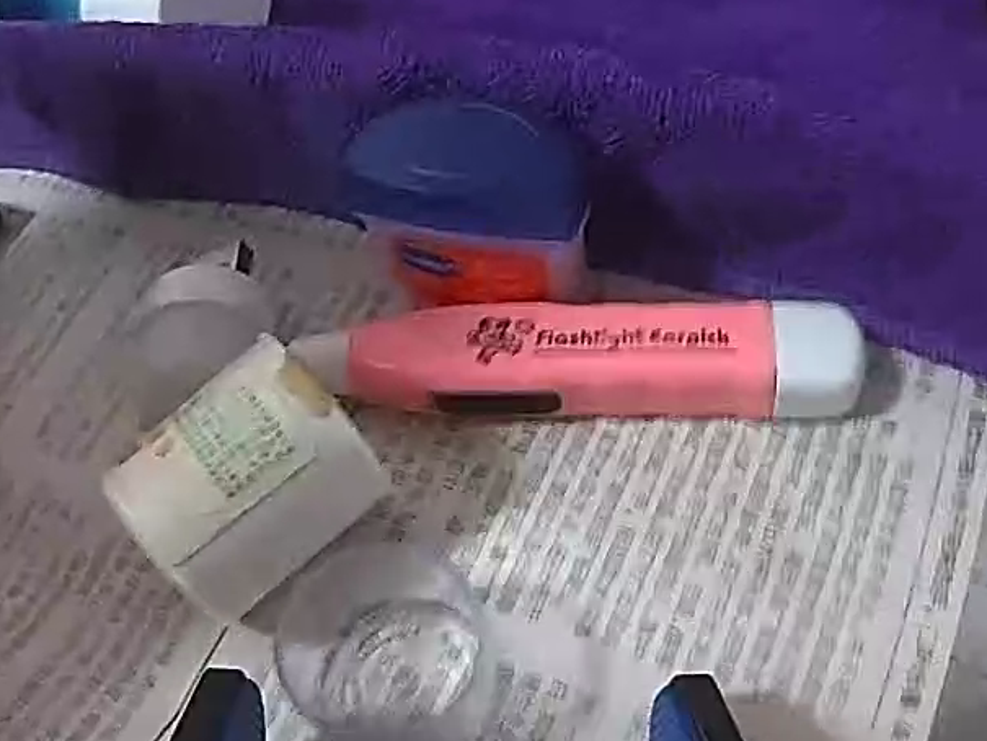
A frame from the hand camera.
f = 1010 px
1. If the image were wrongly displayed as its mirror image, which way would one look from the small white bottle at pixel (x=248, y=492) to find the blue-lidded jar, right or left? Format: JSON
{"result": "left"}
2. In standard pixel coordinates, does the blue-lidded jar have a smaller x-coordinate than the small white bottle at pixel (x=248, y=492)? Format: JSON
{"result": "no"}
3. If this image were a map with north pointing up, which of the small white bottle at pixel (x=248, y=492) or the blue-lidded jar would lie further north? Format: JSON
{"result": "the blue-lidded jar"}
